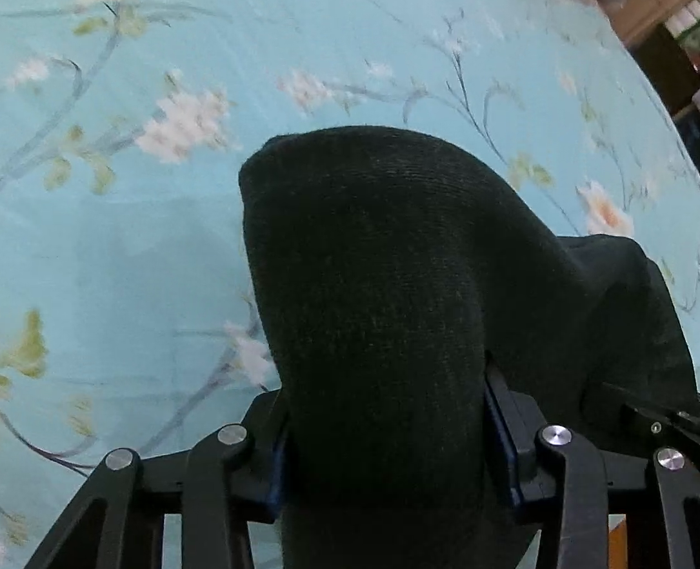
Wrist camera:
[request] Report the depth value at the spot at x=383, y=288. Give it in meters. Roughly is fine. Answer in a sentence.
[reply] Seen from the camera, the spot at x=383, y=288 lies at a depth of 0.09 metres.
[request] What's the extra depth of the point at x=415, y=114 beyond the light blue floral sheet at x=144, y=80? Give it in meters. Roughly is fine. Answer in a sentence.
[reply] Along the optical axis, the point at x=415, y=114 is offset behind the light blue floral sheet at x=144, y=80 by 0.08 metres.
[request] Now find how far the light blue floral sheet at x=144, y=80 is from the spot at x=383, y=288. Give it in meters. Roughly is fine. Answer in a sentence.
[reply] The straight-line distance between the spot at x=383, y=288 and the light blue floral sheet at x=144, y=80 is 0.25 metres.
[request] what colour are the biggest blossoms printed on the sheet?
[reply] They're a pale pinkish white.
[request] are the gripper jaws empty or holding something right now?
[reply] They're holding something, with fabric bunched between the jaws.
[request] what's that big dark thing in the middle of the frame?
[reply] It's a piece of black cloth, maybe a garment.
